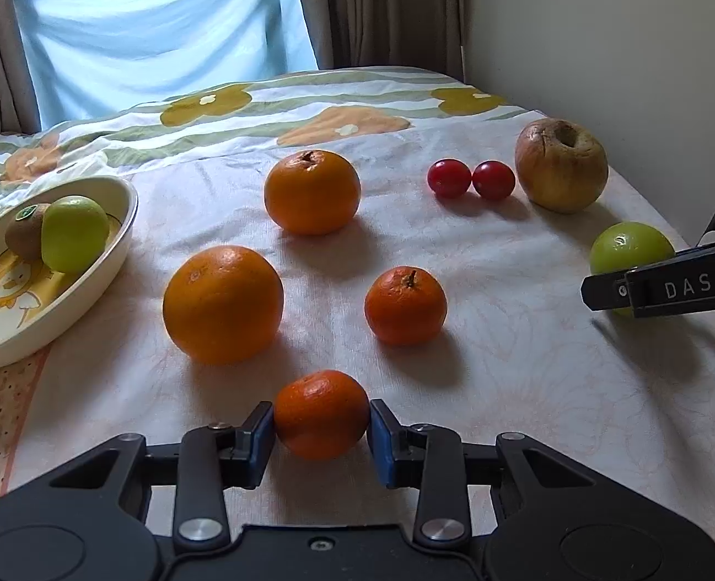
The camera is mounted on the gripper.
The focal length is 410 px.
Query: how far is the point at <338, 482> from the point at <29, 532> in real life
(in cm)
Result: 11.7 cm
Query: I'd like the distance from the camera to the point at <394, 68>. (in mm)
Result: 1240 mm
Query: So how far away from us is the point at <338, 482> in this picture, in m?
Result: 0.145 m
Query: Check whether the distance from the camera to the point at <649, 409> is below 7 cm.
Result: no
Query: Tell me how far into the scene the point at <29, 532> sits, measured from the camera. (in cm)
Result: 4.3 cm
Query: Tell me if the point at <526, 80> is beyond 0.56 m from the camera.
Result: yes
